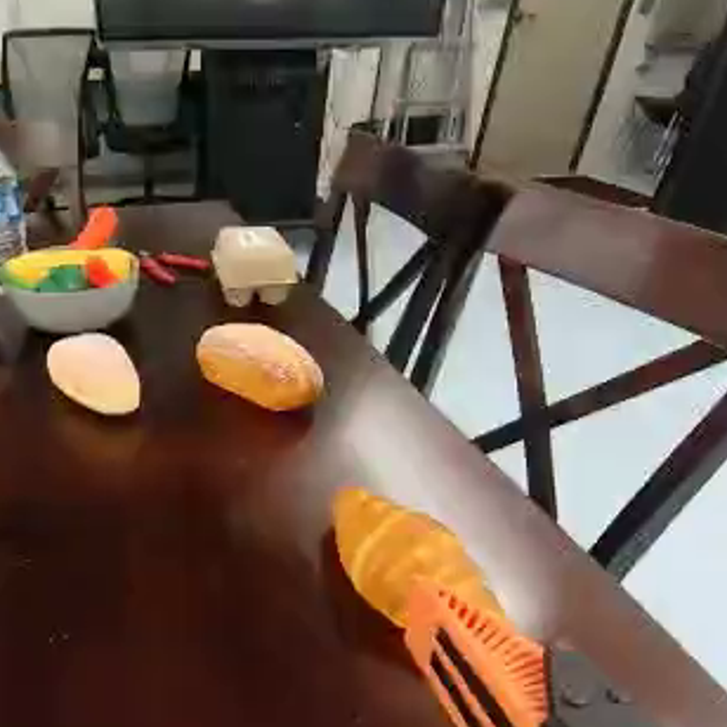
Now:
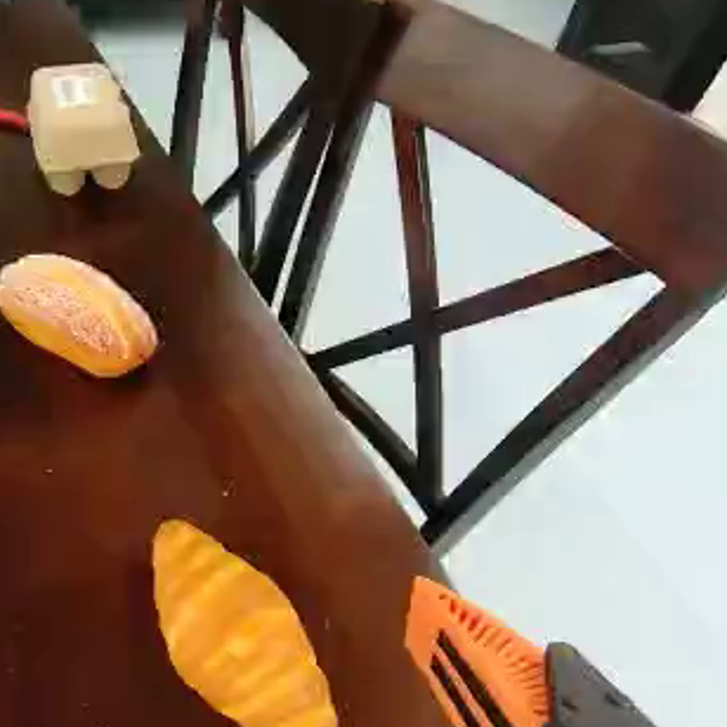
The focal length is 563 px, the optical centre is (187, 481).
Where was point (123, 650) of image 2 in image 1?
[308, 581]
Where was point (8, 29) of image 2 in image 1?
[184, 218]
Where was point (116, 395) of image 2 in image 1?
[288, 421]
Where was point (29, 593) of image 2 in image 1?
[226, 538]
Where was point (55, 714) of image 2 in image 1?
[254, 616]
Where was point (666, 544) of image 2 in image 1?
out of view
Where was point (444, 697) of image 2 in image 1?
on the gripper
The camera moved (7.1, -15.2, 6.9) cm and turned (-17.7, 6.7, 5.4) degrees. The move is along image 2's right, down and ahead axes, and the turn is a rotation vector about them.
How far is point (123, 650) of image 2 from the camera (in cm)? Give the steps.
Match in image 1: (308, 581)
Lens distortion: small
Without the rotation = (308, 581) rotated by (17.7, -6.7, -5.4) degrees = (240, 397)
Disparity in y = 397 - 650 = -253 px
Pixels from centre = 397 - 481 = -84 px
Depth = (focal length * move down - pixels from centre * move ahead) / disparity = (563 * (-15.2) - (-84) * 6.9) / (-253) = (-8557.6 - (-579.6)) / (-253) = -7978 / (-253) = 31.5 cm
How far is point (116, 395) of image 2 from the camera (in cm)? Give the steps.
Match in image 1: (288, 421)
Lens distortion: small
Without the rotation = (288, 421) rotated by (17.7, -6.7, -5.4) degrees = (211, 228)
Disparity in y = 228 - 395 = -167 px
Pixels from centre = 228 - 481 = -253 px
Depth = (focal length * move down - pixels from centre * move ahead) / disparity = (563 * (-15.2) - (-253) * 6.9) / (-167) = (-8557.6 - (-1745.7)) / (-167) = -6811.9 / (-167) = 40.8 cm
